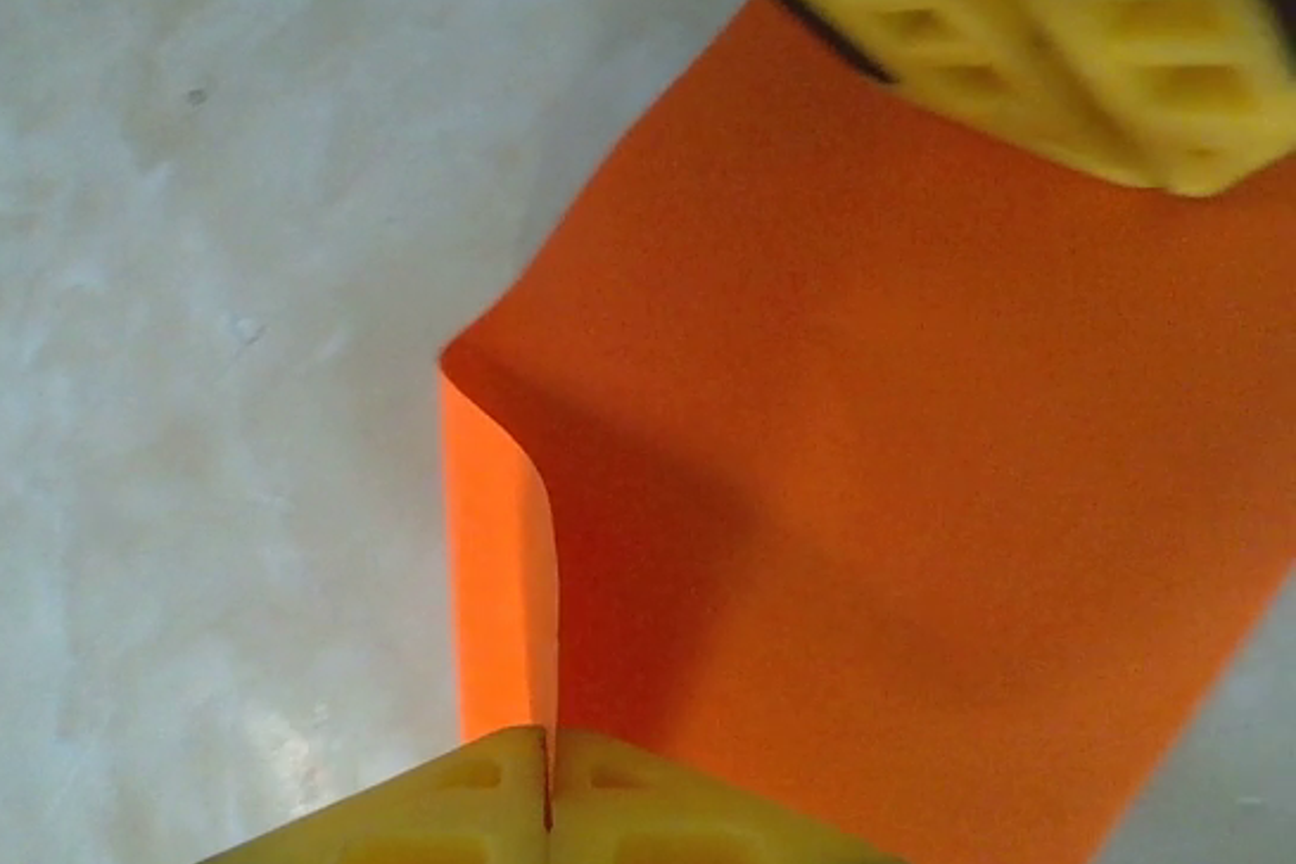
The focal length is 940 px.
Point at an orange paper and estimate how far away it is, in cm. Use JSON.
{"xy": [903, 416], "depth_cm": 11.3}
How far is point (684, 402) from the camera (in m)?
0.123
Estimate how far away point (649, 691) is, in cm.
11.2
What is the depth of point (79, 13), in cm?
20.5
